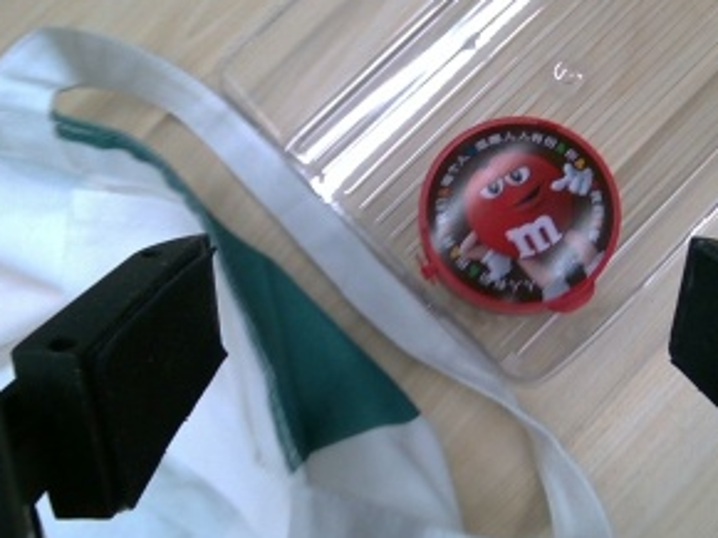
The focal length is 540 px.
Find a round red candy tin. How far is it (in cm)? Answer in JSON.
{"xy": [518, 199], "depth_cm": 17.2}
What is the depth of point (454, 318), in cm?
24.6
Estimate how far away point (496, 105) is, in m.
0.26
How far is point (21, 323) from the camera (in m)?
0.24
